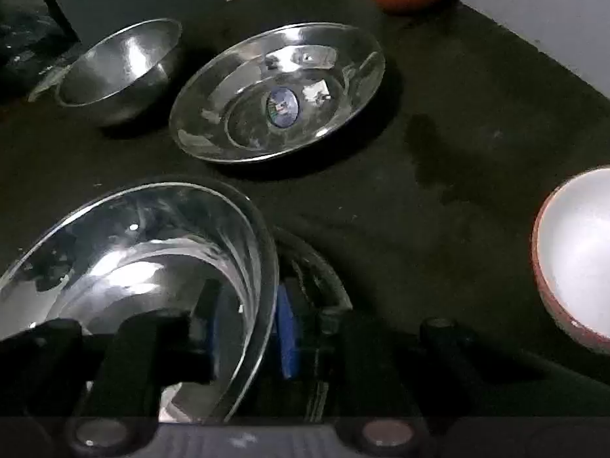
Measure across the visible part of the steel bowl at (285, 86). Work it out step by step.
Actual size: about 15.6 cm
Edge pixels: (173, 137), (380, 48)
Size in pixels = sqrt((380 - 173)^2 + (137 - 48)^2) = 225 px
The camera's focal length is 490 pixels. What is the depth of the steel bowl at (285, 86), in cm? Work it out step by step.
Depth = focal length * actual size / size in pixels = 490 * 15.6 / 225 = 34.0 cm
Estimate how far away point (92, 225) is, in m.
0.22
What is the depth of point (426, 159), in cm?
26.8
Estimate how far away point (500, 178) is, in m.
0.24
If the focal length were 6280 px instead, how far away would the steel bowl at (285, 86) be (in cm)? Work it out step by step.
Depth = focal length * actual size / size in pixels = 6280 * 15.6 / 225 = 435.4 cm
